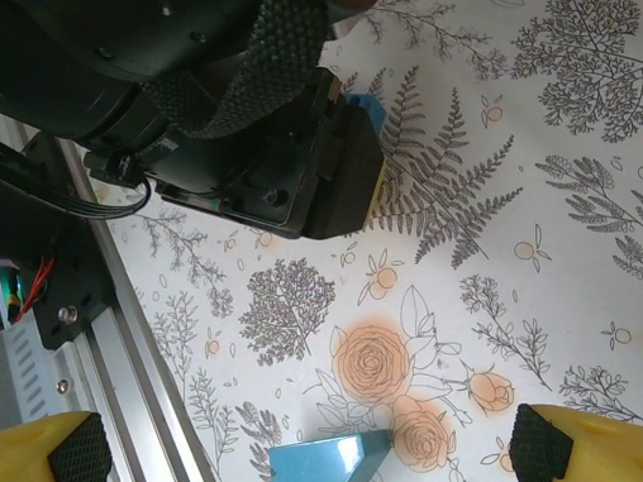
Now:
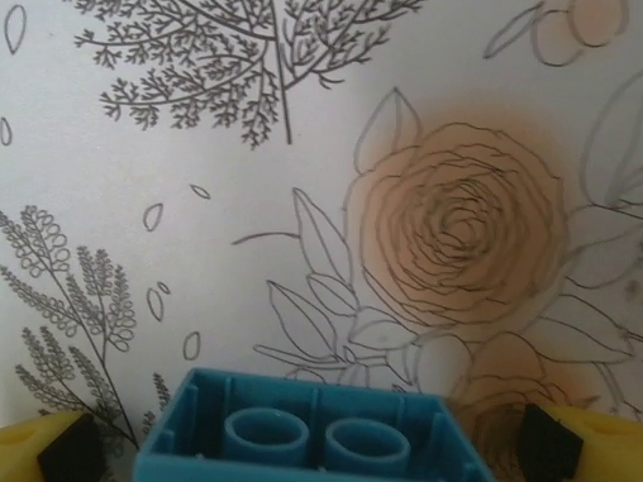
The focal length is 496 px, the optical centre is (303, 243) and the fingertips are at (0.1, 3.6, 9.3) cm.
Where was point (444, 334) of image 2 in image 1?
[379, 403]
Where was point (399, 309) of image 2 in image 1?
[360, 399]
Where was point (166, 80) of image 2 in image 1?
[272, 349]
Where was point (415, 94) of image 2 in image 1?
[341, 325]
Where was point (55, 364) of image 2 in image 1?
[261, 455]
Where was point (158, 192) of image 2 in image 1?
[278, 384]
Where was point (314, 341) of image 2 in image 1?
[337, 420]
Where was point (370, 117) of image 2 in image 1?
[330, 337]
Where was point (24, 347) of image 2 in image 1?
[251, 452]
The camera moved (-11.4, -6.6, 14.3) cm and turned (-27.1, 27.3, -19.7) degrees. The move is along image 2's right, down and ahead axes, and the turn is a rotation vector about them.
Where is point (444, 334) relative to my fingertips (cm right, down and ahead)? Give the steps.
Match in image 1: (379, 403)
Lens distortion: small
With the camera's turn undone = (379, 403) rotated by (27.1, -27.3, 19.7) degrees = (119, 138)
Shift in x = 119 - 444 = -325 px
Pixels from centre = 119 - 303 = -184 px
Depth = (focal length * move right - pixels from centre * move ahead) / shift = (496 * (-11.4) - (-184) * 14.3) / (-325) = (-5654.4 - (-2631.2)) / (-325) = -3023.2 / (-325) = 9.3 cm
Right of the camera = (x - centre x) * depth / focal length = (444 - 303) * 9.3 / 496 = 2.6 cm
Down from the camera = (y - centre y) * depth / focal length = (334 - 243) * 9.3 / 496 = 1.7 cm
Offset = (right, down, depth) - fingertips = (2.6, 1.7, 9.3) - (0.1, 3.6, 9.3) = (2.5, -1.9, 0.0) cm
Between the fingers? maybe
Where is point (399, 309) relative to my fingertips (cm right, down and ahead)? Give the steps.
Match in image 1: (360, 399)
Lens distortion: small
With the camera's turn undone = (360, 399) rotated by (27.1, -27.3, 19.7) degrees = (100, 128)
Shift in x = 100 - 399 = -299 px
Pixels from centre = 100 - 303 = -203 px
Depth = (focal length * move right - pixels from centre * move ahead) / shift = (496 * (-11.4) - (-203) * 14.3) / (-299) = (-5654.4 - (-2902.9)) / (-299) = -2751.5 / (-299) = 9.2 cm
Right of the camera = (x - centre x) * depth / focal length = (399 - 303) * 9.2 / 496 = 1.8 cm
Down from the camera = (y - centre y) * depth / focal length = (309 - 243) * 9.2 / 496 = 1.2 cm
Offset = (right, down, depth) - fingertips = (1.8, 1.2, 9.2) - (0.1, 3.6, 9.3) = (1.7, -2.4, -0.1) cm
Between the fingers? no
